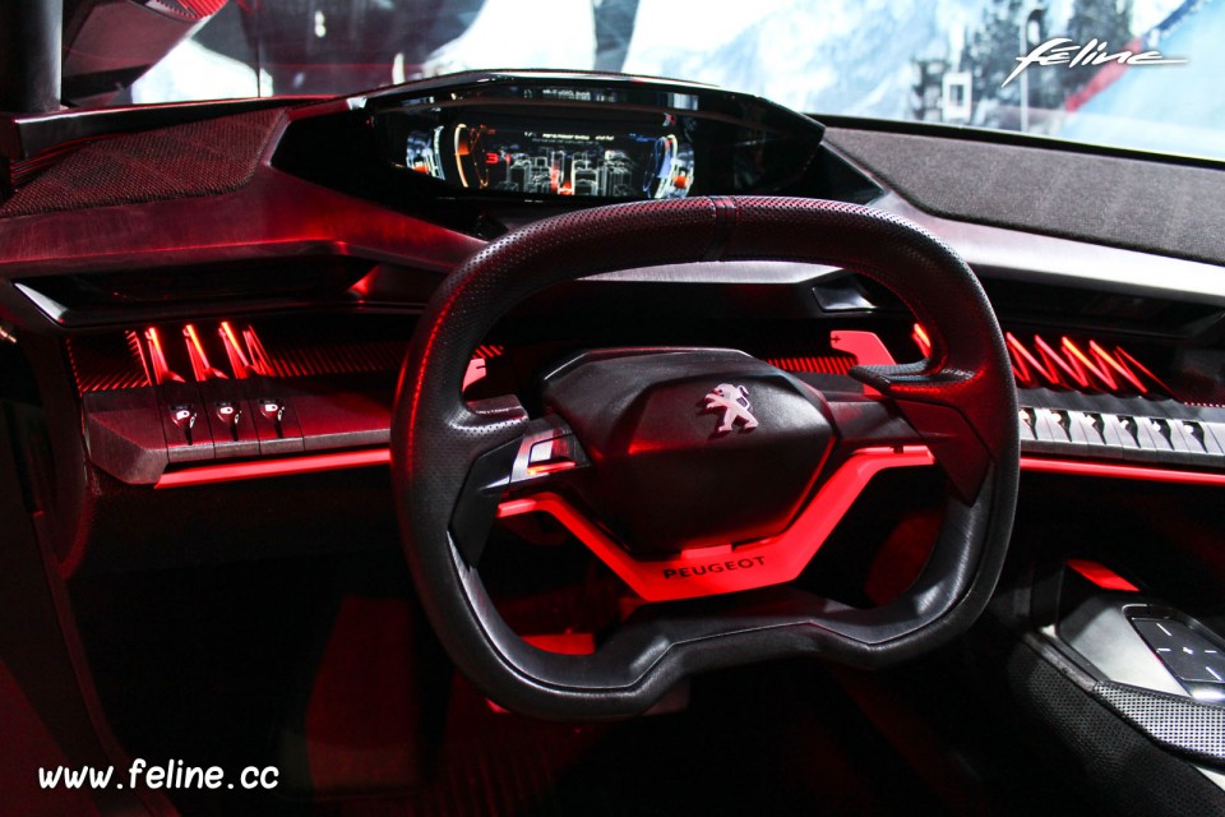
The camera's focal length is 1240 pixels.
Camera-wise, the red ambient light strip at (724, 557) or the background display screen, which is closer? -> red ambient light strip
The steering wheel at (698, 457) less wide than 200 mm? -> Nope.
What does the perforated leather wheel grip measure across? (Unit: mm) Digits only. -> 352
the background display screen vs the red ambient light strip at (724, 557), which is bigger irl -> red ambient light strip
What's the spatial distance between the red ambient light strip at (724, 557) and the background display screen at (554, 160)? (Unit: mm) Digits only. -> 357
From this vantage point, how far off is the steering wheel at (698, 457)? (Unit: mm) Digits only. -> 728
